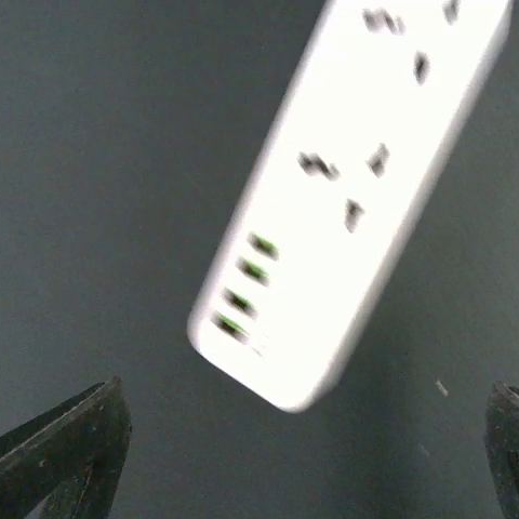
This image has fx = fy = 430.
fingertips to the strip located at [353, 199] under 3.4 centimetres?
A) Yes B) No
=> B) No
